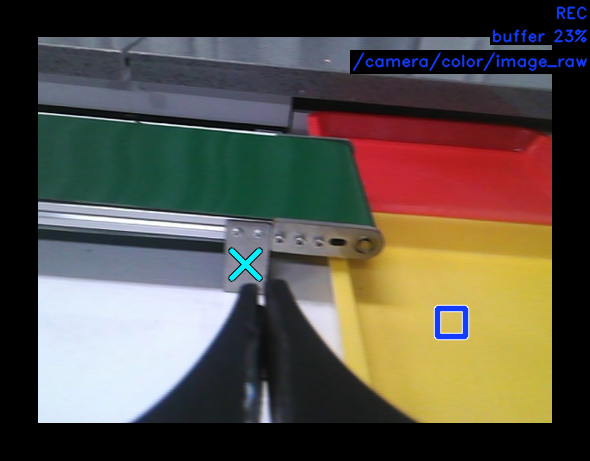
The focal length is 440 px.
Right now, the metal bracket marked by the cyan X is 8.8 inches from the gripper tips.
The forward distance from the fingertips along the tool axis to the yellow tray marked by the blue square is 7.3 inches.
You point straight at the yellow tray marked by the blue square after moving 5.5 inches to the right and 5.4 inches down.
